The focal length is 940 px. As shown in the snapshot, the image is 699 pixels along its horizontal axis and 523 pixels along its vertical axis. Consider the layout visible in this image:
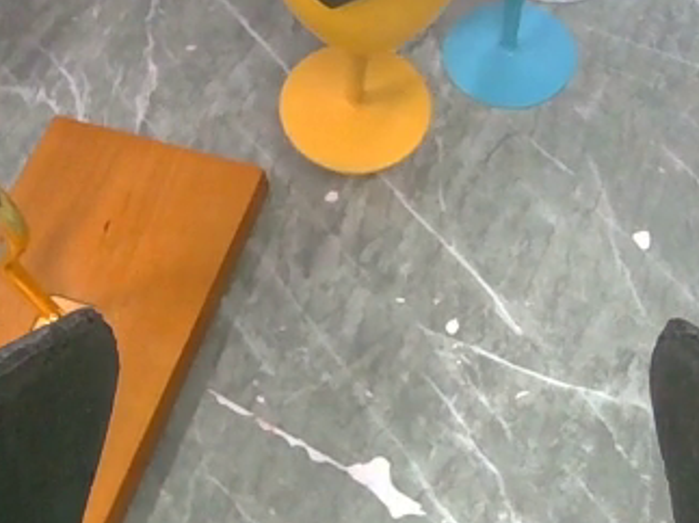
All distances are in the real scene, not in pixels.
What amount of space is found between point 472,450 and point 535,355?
5.4 cm

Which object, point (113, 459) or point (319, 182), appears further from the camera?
point (319, 182)

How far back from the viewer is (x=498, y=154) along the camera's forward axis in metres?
0.487

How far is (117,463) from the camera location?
41.0 centimetres

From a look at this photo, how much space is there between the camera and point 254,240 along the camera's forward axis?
18.76 inches

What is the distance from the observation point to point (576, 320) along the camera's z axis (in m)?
0.442

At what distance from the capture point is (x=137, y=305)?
0.444 m

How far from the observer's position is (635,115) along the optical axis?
490mm

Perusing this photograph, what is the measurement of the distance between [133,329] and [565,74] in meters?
0.263

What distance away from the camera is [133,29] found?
54.5 cm

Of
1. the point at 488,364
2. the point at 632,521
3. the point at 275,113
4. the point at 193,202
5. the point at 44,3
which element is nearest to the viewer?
the point at 632,521

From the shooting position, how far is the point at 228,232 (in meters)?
0.457

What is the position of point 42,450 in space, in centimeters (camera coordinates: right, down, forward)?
(-3.9, 2.4, 12.4)

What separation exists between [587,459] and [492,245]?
114mm

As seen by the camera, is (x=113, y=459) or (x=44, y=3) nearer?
(x=113, y=459)

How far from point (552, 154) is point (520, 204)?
35 millimetres

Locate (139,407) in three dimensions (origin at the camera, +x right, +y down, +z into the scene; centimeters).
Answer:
(-9.1, 6.4, 42.1)

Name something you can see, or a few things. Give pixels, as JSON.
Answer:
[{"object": "blue glass", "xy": [513, 50]}]
